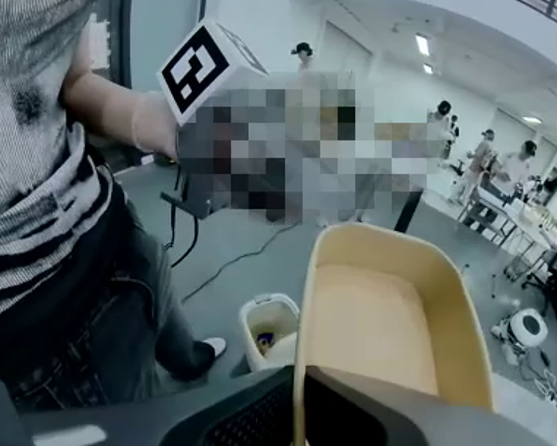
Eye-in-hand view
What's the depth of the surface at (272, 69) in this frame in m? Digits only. 2.90
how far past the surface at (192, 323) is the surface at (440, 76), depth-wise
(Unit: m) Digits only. 3.38
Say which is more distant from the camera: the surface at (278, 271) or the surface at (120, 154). surface at (120, 154)
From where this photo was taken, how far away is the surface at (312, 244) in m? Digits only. 1.63
